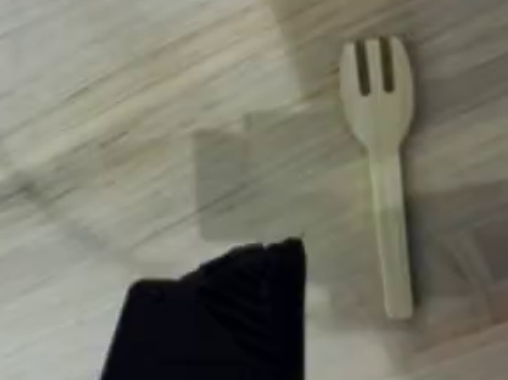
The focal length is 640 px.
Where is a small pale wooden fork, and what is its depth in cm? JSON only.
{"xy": [375, 70], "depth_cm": 22.6}
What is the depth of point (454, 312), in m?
0.265
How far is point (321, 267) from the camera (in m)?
0.258
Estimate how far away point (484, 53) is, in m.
0.225
